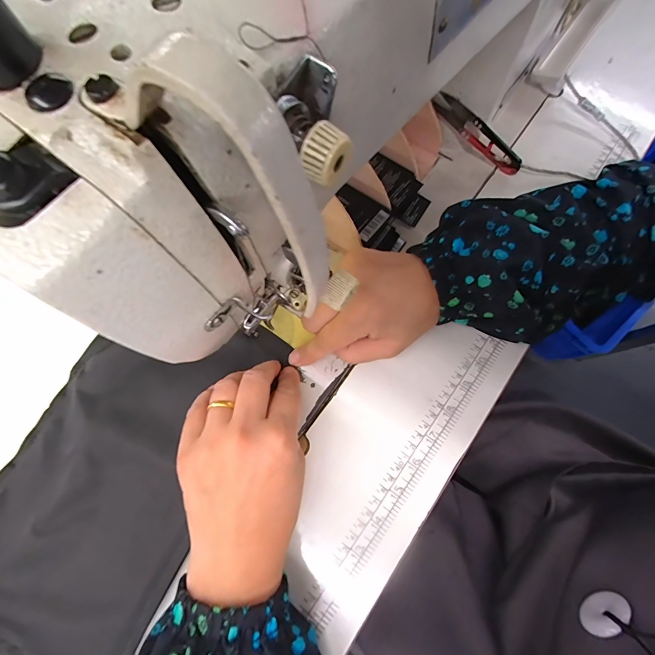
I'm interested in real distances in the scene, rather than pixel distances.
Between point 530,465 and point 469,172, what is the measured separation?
0.345 meters

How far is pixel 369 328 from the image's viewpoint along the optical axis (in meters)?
0.237

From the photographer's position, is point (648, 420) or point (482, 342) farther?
point (648, 420)

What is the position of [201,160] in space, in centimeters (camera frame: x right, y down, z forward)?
(-3.4, -4.6, 9.2)

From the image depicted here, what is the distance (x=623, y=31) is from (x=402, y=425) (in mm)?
496

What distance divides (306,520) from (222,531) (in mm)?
81

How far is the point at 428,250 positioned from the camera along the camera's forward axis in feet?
0.844

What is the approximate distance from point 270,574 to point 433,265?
0.227 metres

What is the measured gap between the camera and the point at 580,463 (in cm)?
40.2

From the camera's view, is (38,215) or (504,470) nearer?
(38,215)

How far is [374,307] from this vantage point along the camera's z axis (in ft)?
0.747

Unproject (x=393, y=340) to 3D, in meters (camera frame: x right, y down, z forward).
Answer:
(0.050, 0.010, 0.255)

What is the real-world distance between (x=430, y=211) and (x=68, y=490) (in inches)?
15.47

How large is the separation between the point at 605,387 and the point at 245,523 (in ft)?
4.048

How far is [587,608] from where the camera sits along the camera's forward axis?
0.233 metres

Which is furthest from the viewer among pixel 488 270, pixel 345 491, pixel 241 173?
pixel 345 491

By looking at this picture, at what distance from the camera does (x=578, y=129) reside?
1.140ft

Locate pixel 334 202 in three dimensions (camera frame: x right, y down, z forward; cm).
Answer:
(0.5, -9.9, 26.7)

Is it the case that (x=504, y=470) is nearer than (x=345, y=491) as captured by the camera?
No

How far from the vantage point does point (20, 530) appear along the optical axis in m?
0.256

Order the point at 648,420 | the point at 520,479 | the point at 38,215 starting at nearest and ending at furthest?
1. the point at 38,215
2. the point at 520,479
3. the point at 648,420

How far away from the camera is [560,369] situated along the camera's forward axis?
106.7 cm

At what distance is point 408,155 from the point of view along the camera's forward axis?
0.301 meters
